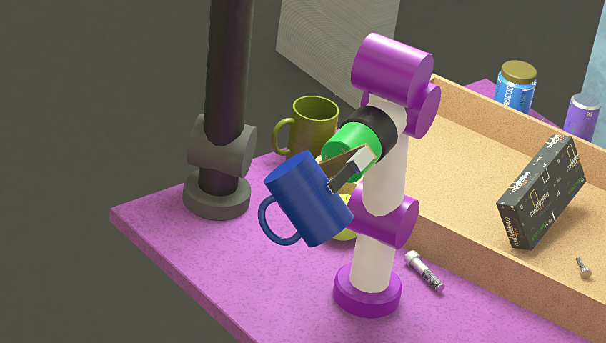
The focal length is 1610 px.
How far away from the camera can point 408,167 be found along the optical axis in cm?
279.5

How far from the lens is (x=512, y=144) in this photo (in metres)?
2.884

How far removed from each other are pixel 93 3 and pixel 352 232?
8.798 feet

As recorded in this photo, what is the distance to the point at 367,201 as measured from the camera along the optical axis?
2348 mm

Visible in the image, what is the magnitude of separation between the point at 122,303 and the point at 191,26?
1387 mm

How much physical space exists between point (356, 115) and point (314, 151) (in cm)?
55.6

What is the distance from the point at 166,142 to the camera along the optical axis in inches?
176.02

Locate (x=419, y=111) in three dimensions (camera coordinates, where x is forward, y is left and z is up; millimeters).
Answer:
(2194, -159, 81)

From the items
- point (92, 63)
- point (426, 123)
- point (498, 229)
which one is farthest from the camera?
point (92, 63)

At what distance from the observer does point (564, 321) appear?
247.9 cm

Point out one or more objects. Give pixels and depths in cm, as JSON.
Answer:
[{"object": "mug", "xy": [308, 126], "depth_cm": 269.1}, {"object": "bolt", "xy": [423, 270], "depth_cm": 253.1}]

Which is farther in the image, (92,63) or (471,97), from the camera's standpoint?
(92,63)

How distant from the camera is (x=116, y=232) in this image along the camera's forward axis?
13.463 feet

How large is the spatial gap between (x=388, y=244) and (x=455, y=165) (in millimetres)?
484

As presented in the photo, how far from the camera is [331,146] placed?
2131mm

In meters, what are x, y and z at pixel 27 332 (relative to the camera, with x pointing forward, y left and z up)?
(3.745, 0.640, -0.374)

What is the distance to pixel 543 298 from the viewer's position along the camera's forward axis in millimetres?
2484

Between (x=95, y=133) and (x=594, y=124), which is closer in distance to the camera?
(x=594, y=124)
